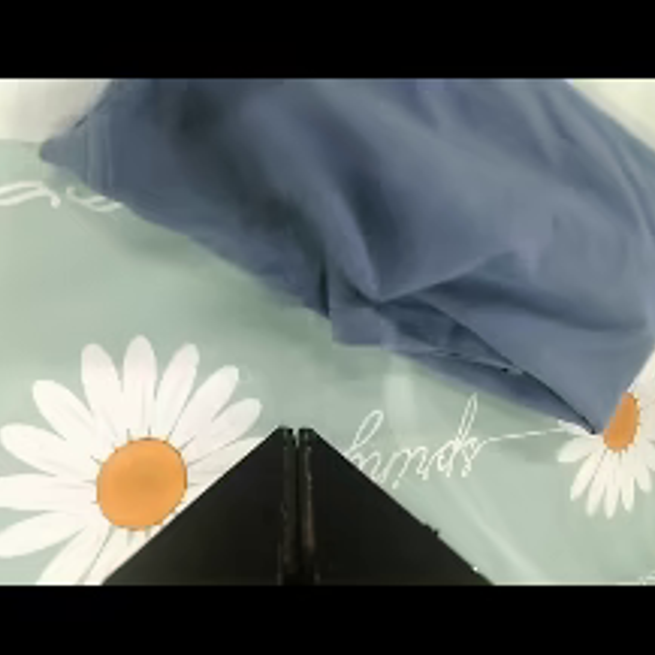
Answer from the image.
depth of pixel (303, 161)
Approx. 317 mm.
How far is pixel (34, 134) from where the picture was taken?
Approx. 261 mm.
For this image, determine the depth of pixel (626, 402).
Approx. 462 mm.
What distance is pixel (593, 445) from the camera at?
Approx. 447 mm.
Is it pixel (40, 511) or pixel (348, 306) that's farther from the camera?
Pixel (348, 306).
